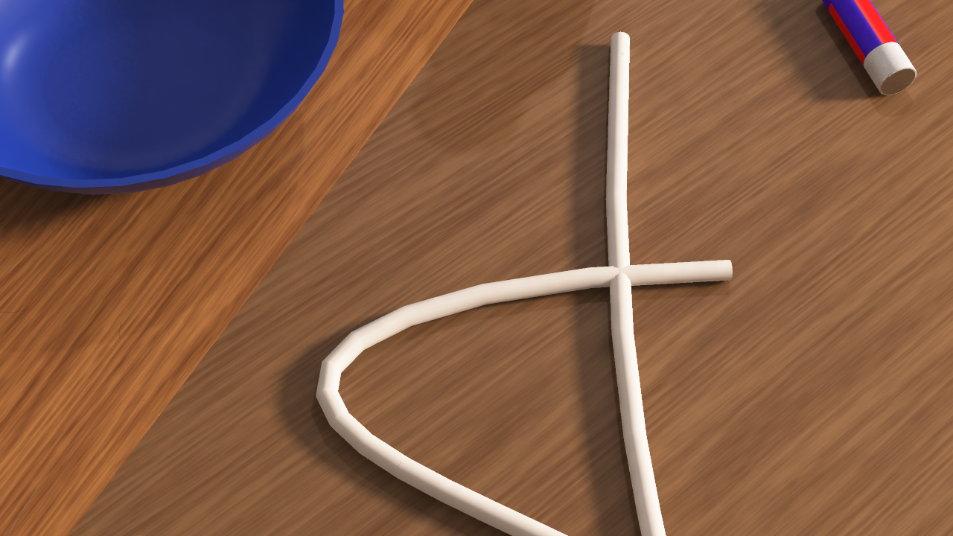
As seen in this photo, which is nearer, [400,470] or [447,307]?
[400,470]

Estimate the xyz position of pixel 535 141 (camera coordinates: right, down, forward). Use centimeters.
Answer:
(2.1, -4.4, 50.5)

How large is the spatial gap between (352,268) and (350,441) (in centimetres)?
6.6

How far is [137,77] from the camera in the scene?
1.679 feet

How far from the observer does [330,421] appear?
43.6cm

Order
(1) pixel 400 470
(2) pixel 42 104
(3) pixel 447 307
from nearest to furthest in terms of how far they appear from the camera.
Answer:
(1) pixel 400 470 < (3) pixel 447 307 < (2) pixel 42 104

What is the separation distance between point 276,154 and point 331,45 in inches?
1.84

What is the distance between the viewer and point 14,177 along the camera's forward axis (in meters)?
0.441

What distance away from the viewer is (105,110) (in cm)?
50.3

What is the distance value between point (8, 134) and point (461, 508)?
0.667 feet

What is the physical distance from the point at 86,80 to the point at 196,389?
0.132 metres

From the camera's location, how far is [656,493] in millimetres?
424

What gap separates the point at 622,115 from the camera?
0.503m

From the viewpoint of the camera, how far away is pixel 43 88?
0.508 m

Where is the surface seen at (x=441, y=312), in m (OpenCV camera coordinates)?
(-0.011, 0.014, 0.458)

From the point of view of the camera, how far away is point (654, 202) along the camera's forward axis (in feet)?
1.610

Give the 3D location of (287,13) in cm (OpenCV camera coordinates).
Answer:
(-6.7, -9.0, 51.3)

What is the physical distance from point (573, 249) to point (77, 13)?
0.203m

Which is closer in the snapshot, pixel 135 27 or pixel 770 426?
pixel 770 426

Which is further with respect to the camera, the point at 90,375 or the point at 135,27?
the point at 135,27

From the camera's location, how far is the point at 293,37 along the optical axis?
0.507 m

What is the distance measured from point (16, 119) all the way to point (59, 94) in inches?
0.70

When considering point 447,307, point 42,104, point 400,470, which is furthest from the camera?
point 42,104
